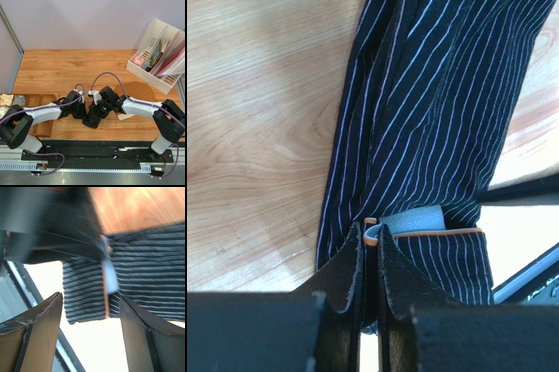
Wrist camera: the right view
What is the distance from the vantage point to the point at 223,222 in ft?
0.429

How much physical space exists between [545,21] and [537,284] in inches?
8.39

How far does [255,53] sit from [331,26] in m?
0.030

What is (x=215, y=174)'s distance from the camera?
0.123 meters

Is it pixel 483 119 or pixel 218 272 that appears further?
pixel 483 119

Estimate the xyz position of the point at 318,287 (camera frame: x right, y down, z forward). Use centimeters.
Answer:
(-1.3, 2.5, 8.1)

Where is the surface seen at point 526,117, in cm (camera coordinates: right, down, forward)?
(9.0, -4.0, 19.5)

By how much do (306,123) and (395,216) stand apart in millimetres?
57

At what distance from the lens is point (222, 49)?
109mm

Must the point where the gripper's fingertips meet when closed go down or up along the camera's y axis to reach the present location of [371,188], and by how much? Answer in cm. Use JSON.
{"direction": "up", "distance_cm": 1.9}

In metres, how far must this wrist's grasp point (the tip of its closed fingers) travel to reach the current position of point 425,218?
0.030

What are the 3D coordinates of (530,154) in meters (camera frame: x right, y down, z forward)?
(0.099, -0.020, 0.210)

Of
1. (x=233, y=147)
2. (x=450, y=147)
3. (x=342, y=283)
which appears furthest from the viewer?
(x=450, y=147)

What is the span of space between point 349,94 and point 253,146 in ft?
0.139

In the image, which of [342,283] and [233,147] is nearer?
[342,283]

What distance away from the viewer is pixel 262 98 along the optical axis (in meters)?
0.121

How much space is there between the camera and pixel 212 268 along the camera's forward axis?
0.136 m

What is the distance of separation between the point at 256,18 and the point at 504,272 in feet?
0.754

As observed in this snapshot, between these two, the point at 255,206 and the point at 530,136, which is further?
the point at 530,136

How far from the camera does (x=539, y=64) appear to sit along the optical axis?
7.24 inches

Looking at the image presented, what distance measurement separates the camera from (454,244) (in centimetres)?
16.7

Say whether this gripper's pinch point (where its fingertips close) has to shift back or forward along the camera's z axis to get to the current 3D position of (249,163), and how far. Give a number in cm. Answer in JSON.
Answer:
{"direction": "back", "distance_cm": 2.2}

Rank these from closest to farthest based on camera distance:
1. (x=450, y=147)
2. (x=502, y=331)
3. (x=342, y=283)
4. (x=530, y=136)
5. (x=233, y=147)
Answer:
(x=502, y=331) < (x=342, y=283) < (x=233, y=147) < (x=450, y=147) < (x=530, y=136)

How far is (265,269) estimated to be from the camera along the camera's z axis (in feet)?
0.486

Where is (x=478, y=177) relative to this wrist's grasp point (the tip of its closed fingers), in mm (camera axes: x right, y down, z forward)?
(54, -25, 22)

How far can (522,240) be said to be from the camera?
0.246 m

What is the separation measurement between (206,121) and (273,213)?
1.76 inches
